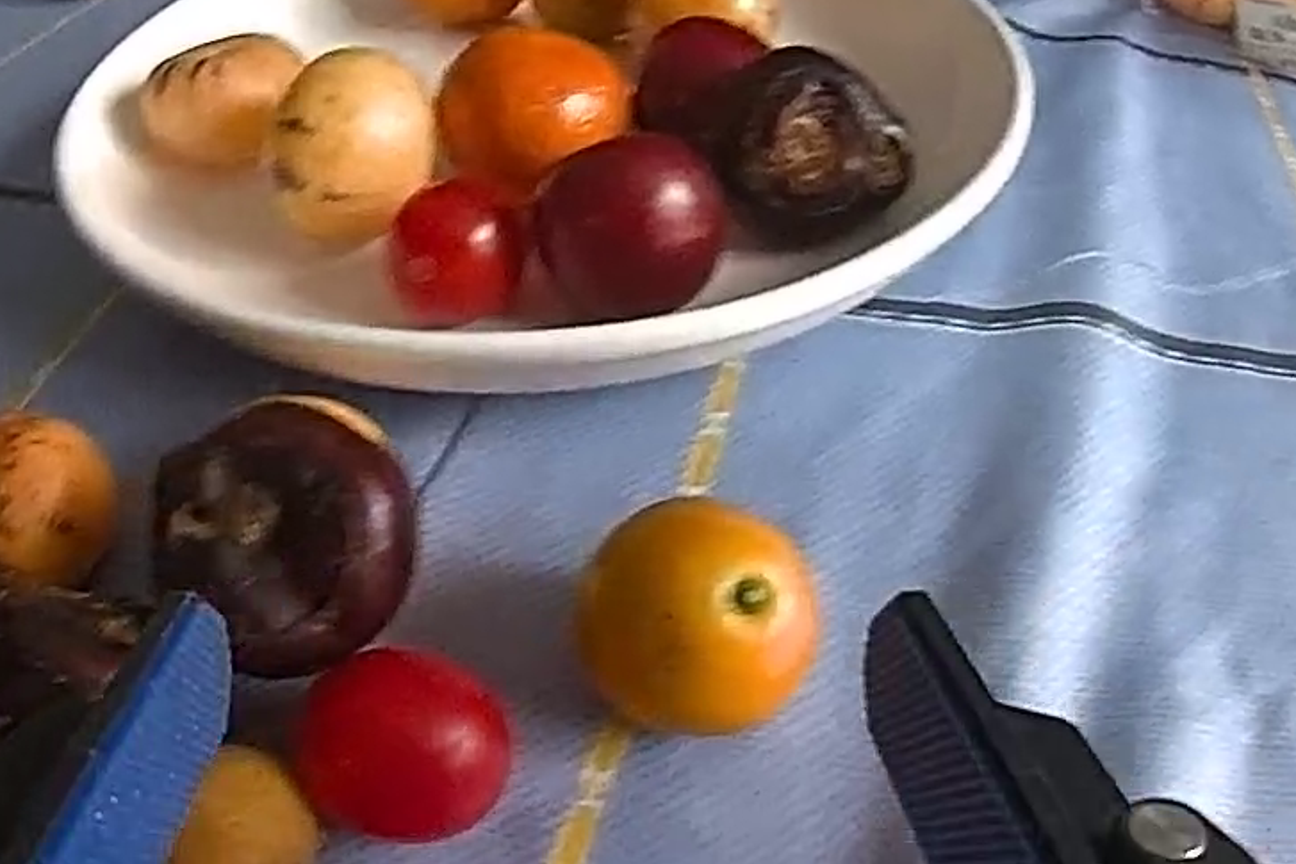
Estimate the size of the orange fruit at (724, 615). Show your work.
Real span ≈ 3.6 cm
Opposite edges: (574, 615), (820, 615)
Span in the image = 820 - 574 = 246 px
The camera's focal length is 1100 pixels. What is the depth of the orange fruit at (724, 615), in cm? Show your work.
Distance from the camera = focal length * real span / span in the image = 1100 * 3.6 / 246 = 16.1 cm
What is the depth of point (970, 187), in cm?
21.1
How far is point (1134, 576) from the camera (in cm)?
18.0
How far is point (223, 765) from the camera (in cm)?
14.5
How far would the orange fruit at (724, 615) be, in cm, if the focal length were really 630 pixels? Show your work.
Distance from the camera = focal length * real span / span in the image = 630 * 3.6 / 246 = 9.2 cm
